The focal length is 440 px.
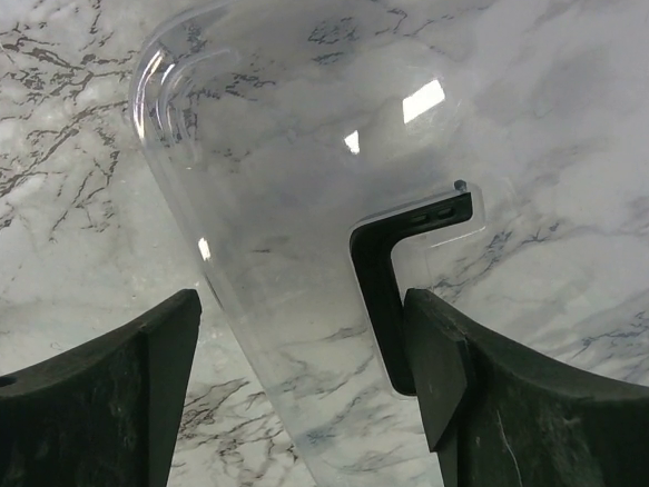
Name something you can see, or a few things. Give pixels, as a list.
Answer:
- clear lid [286,164]

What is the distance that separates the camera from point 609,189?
16.0 cm

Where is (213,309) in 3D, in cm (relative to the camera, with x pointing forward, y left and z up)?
(16.8, 4.3, -2.6)

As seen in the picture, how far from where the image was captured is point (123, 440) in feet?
0.291

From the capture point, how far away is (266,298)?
0.168m

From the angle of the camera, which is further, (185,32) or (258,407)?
(258,407)

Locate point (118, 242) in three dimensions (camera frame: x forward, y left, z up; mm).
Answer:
(151, 72, 0)

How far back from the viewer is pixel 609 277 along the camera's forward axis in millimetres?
180

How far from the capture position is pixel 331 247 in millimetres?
160

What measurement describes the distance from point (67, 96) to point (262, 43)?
6.0 centimetres

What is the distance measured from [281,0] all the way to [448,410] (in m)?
0.116

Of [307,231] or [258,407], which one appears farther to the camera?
[258,407]

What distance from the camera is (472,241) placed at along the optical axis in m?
0.165

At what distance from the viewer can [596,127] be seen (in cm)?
14.8

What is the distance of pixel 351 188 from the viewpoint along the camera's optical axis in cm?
15.0

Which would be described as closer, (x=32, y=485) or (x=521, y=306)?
(x=32, y=485)

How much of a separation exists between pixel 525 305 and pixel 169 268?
0.470 feet

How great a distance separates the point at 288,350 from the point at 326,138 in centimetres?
9.0
